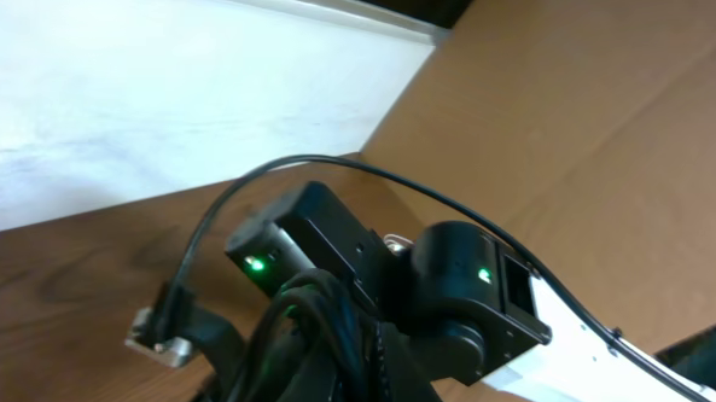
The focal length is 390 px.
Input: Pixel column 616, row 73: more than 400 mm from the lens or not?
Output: Yes
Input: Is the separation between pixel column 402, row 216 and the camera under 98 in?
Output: Yes
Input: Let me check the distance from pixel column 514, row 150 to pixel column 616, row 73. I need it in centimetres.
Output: About 23.5 cm
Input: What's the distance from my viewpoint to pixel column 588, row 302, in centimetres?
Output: About 86.4 cm
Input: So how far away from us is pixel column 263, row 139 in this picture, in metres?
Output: About 0.750 m
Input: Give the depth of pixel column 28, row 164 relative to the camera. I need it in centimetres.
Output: About 44.7 cm
